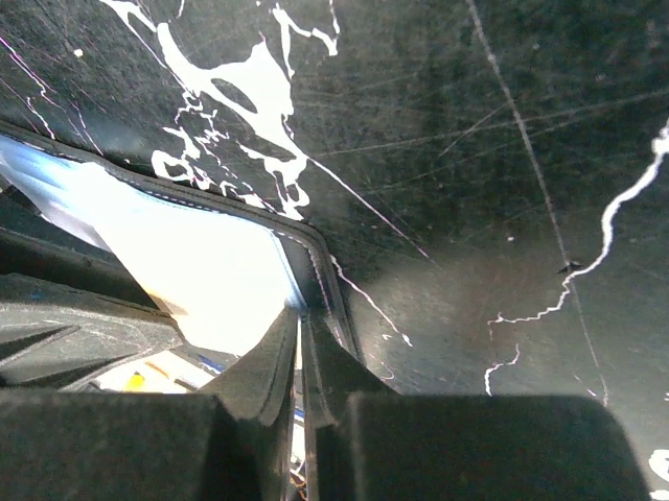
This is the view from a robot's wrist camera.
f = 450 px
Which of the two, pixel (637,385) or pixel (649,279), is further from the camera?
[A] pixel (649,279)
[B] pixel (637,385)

[B]

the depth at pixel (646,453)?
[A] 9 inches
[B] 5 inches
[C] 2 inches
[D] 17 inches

[B]

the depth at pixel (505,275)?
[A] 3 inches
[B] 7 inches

[A]

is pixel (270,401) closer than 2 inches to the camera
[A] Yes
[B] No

[B]

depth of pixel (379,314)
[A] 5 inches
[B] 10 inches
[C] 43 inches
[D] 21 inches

[A]

